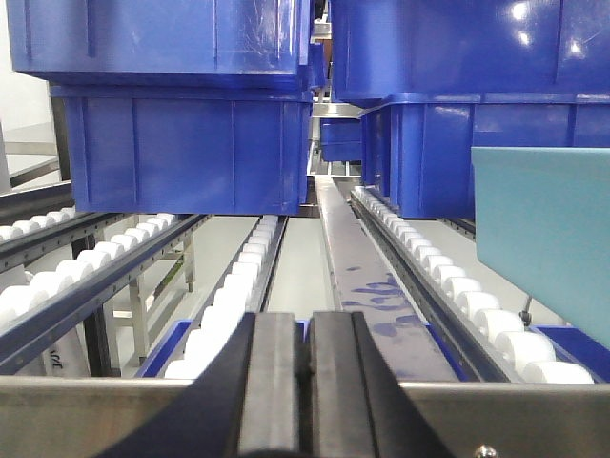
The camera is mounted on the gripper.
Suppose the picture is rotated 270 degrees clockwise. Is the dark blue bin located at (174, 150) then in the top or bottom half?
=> bottom
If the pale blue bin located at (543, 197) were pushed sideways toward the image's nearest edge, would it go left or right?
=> right
